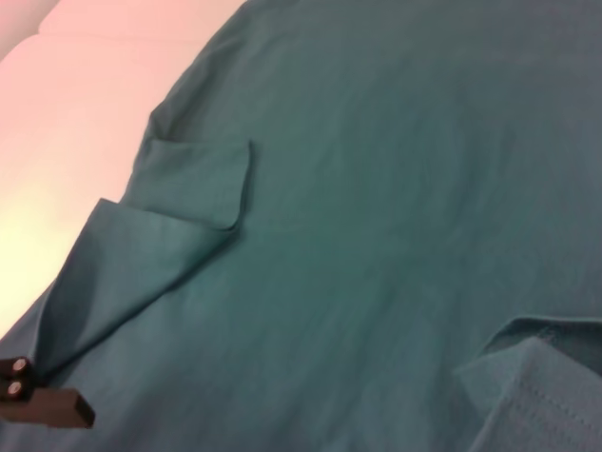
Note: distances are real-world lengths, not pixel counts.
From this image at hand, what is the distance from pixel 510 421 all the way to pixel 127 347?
21.6 centimetres

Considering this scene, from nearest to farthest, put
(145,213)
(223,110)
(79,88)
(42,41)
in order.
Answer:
(145,213) < (223,110) < (79,88) < (42,41)

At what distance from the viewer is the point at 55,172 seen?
495 millimetres

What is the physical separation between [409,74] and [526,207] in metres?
0.135

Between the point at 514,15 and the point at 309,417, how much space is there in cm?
27.7

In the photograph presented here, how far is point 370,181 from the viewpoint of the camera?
33.9 centimetres

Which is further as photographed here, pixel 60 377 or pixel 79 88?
pixel 79 88

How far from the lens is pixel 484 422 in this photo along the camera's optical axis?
23.4 cm

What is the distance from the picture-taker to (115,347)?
0.345 metres

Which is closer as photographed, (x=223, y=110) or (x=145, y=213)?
(x=145, y=213)

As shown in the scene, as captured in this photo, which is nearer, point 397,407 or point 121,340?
point 397,407

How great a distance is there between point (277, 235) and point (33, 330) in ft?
0.529

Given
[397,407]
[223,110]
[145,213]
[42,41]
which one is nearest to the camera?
[397,407]

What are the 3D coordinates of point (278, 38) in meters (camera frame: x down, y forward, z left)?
(-0.150, 0.465, 0.018)

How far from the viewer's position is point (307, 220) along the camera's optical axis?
0.341 meters

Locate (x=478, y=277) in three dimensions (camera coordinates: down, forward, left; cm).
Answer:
(2.5, 27.5, -8.5)

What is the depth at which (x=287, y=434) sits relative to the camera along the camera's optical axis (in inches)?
10.61

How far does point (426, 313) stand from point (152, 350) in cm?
15.8

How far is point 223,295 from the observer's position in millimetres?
334

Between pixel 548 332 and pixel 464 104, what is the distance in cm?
15.3

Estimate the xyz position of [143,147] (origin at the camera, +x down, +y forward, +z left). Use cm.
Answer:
(-5.8, 42.3, 11.5)

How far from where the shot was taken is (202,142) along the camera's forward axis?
42.7cm

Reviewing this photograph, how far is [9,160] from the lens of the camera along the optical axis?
53.8 centimetres
